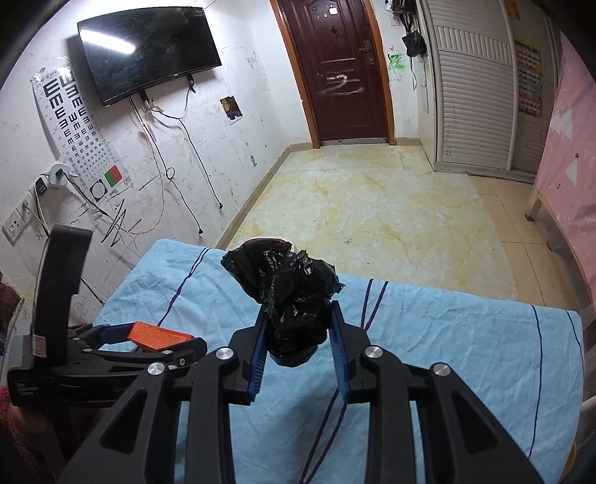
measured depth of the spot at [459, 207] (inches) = 49.1
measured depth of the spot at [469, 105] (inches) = 41.8
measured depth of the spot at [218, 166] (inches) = 53.9
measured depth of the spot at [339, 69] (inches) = 65.4
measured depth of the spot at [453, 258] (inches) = 39.9
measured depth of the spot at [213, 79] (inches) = 45.8
